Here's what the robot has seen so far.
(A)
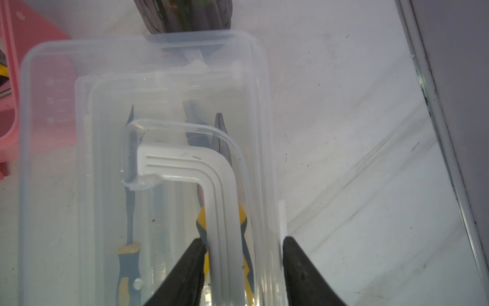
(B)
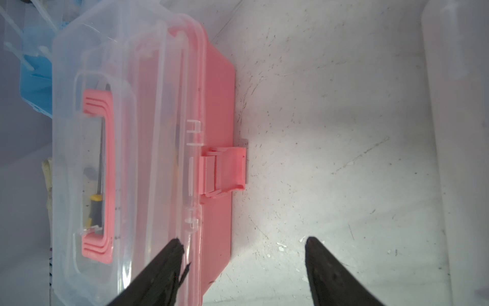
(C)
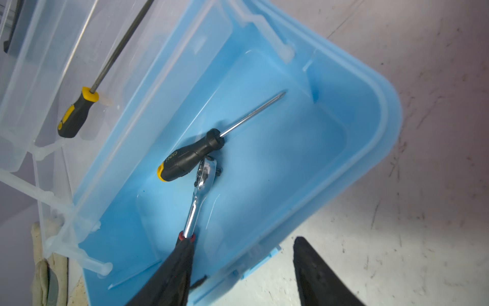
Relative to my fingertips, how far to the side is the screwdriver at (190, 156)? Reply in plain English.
Compared with the fingertips, the screwdriver at (190, 156) sits off to the side by 5.6 cm to the left.
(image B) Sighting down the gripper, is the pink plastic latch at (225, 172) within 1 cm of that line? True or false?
false
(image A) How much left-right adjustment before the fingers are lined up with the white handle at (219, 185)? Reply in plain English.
The horizontal offset in the image from the tool tip to the white handle at (219, 185) is 1.3 cm to the left.
